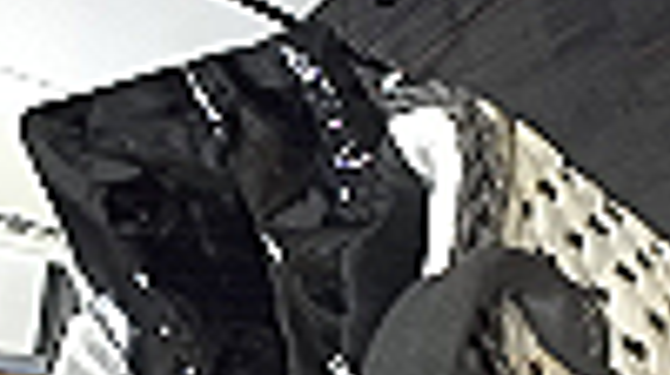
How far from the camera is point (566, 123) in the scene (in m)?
1.186

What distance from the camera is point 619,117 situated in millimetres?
1116

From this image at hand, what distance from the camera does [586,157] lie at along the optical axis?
1.138 m

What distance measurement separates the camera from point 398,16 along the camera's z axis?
1.661 meters

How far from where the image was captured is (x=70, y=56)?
70.49 inches

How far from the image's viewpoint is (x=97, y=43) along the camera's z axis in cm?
177.9

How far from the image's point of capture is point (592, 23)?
121.0 cm

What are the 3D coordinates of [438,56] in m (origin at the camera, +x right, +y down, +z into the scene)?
(0.244, -0.313, 1.495)

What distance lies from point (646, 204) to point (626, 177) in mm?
60

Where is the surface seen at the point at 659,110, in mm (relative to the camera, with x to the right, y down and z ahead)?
(535, -125, 1071)

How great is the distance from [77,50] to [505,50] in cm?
125.4

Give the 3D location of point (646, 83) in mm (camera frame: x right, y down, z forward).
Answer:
(526, -174, 1100)

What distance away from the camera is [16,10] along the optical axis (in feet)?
5.369

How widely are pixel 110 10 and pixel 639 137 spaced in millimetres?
1406

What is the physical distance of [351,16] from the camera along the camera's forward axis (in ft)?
6.011
